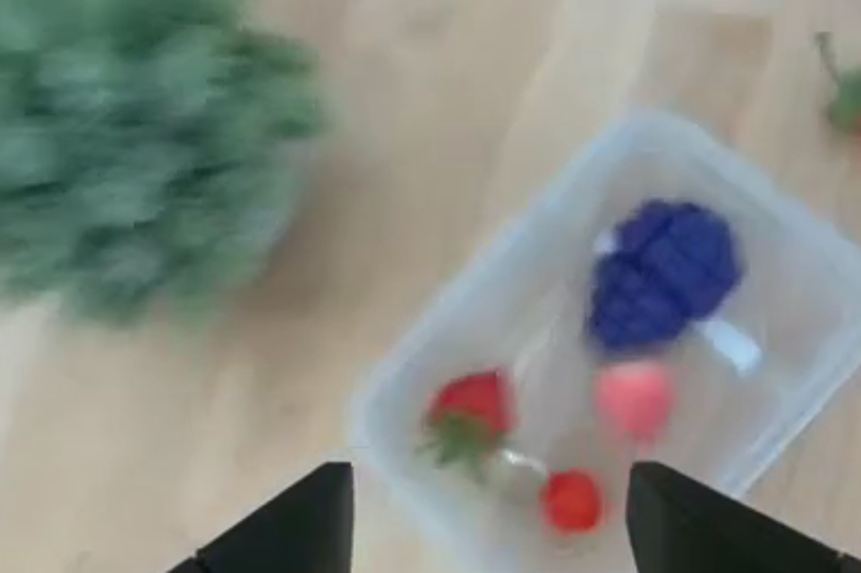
What depth does the camera see the tub @ (x=628, y=368) at?
1) 193 millimetres
2) 277 millimetres
-> 2
Planning a pinch grasp: is the tub @ (x=628, y=368) narrower than the 80 millimetres finger gap?
1) No
2) Yes
-> 1
